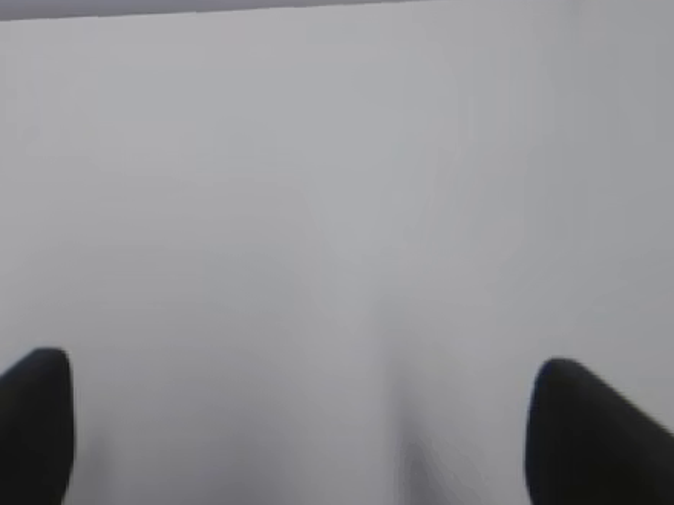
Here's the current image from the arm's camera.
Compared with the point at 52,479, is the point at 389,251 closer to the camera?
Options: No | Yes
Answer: No
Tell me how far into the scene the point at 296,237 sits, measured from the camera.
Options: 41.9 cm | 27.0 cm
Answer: 27.0 cm
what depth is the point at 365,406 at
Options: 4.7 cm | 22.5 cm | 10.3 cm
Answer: 22.5 cm
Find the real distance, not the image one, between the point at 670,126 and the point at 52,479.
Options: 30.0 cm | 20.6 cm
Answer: 30.0 cm
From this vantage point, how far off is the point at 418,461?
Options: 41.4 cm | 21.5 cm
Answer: 21.5 cm
